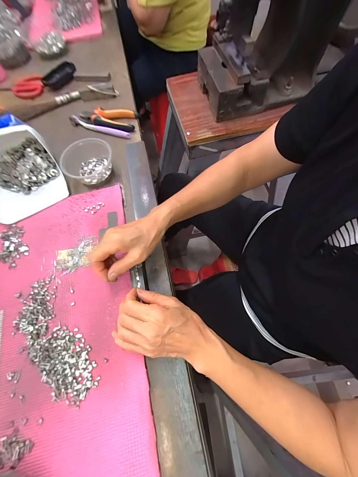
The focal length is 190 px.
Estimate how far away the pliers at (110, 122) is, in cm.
49.2
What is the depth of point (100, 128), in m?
0.477
